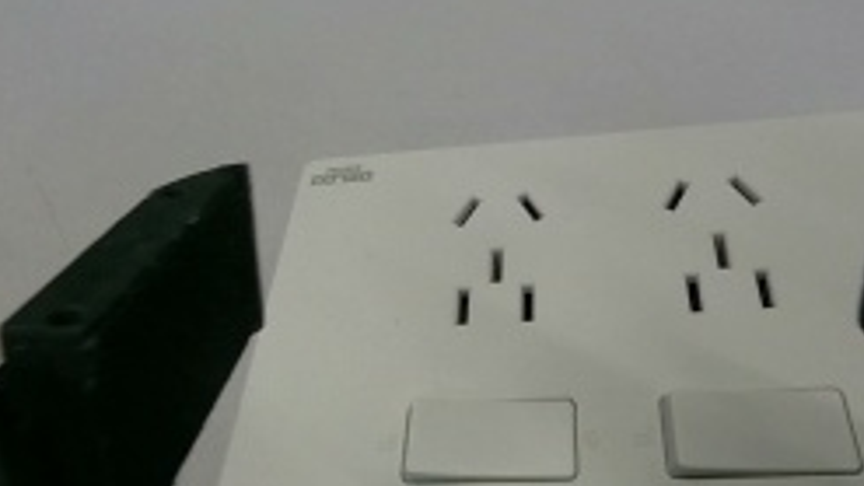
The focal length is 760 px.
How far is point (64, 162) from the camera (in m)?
0.233
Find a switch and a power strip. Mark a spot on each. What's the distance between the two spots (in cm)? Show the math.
Switch: pixel (764, 431), depth ≈ 12.1 cm
Power strip: pixel (571, 382), depth ≈ 13.3 cm
Difference in the image plane ≈ 3.0 cm
Depth difference = 13.3 - 12.1 = 1.2 cm
Total distance = sqrt(difference in the image plane^2 + depth difference^2) = sqrt(3.0^2 + 1.2^2) = 3.2 cm
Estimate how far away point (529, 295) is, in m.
0.147
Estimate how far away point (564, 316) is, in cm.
14.2
